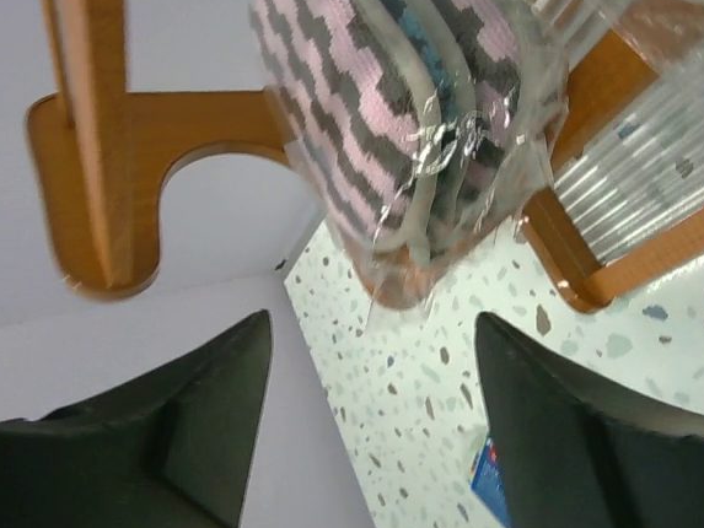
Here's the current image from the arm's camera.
<question>Checking: how far is the point at (559, 275) from my camera right now?
A. 50.9 cm B. 30.7 cm</question>
<answer>B</answer>
<question>What's the depth to the point at (97, 373)?
A. 6.9 cm B. 33.2 cm C. 15.1 cm D. 73.0 cm</question>
<answer>D</answer>
<question>Which of the point at (657, 163) or the point at (348, 469) is the shorter distance from the camera?
A. the point at (348, 469) B. the point at (657, 163)</question>
<answer>B</answer>
